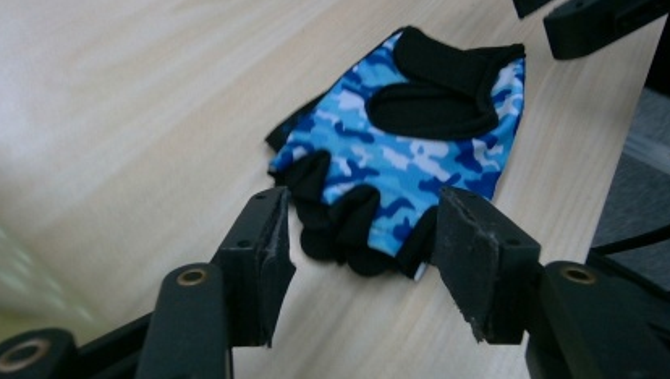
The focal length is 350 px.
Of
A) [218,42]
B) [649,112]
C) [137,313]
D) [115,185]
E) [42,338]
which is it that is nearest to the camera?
[42,338]

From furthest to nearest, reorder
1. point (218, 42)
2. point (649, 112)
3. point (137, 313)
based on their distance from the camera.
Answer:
point (649, 112), point (218, 42), point (137, 313)

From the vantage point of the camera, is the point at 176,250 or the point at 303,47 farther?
the point at 303,47

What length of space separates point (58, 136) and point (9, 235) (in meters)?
0.050

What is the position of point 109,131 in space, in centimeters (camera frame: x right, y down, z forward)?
(-10.8, -2.7, 16.7)

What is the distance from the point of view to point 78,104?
0.173m

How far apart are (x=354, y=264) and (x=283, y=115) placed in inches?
3.38

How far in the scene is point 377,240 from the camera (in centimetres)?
13.1

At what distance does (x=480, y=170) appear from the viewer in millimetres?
144

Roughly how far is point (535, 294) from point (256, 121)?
14.5 cm

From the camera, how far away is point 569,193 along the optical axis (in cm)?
17.0

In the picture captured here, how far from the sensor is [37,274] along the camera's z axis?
0.130m

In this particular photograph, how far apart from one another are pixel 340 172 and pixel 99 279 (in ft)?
0.330

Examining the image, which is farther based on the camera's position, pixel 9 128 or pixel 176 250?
pixel 9 128

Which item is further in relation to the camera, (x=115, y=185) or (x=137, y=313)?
(x=115, y=185)

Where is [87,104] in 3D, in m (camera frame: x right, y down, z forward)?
(-0.123, -0.042, 0.173)

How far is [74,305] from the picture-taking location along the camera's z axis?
12.6 cm

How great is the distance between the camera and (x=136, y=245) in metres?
0.140

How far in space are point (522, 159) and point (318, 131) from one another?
107 mm

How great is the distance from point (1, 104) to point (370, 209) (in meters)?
0.184

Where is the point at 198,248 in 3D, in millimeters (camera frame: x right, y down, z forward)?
(-55, 24, 142)

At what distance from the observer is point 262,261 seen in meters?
0.074

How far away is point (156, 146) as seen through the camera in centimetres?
16.4
